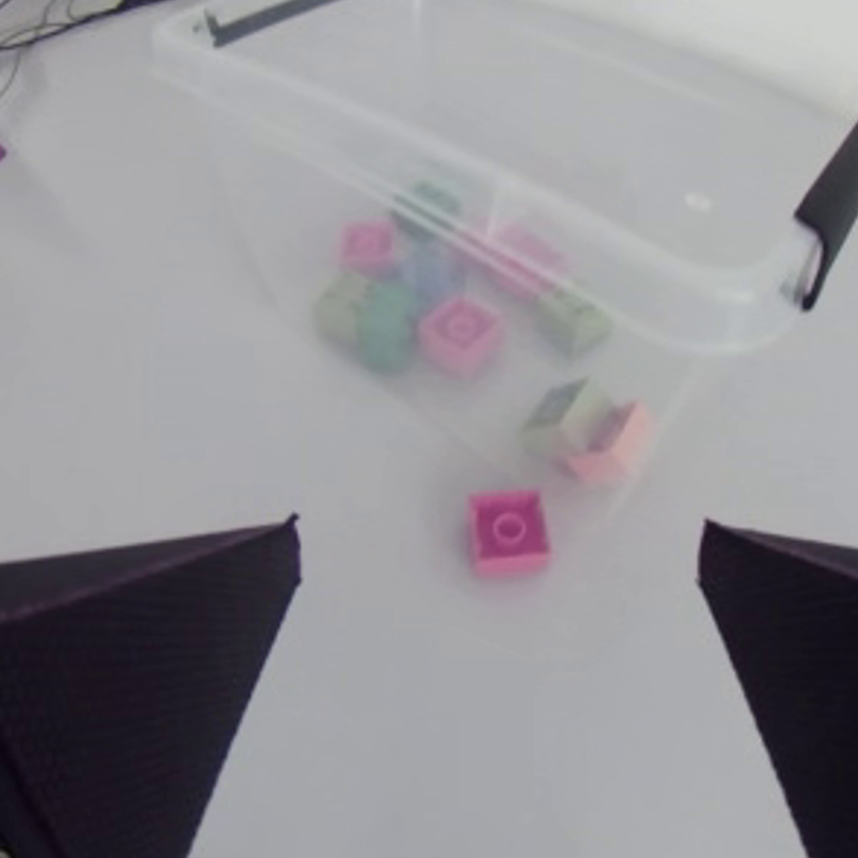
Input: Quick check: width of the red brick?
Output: roughly 3.3cm
